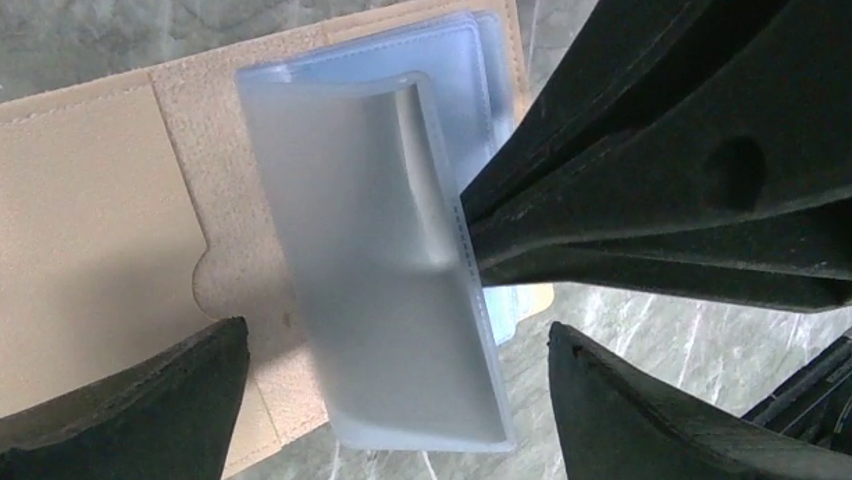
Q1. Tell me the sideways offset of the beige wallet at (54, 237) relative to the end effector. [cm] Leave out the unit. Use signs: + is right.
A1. -7.2

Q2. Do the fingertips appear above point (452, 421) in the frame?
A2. yes

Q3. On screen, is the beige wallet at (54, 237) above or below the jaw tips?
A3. above

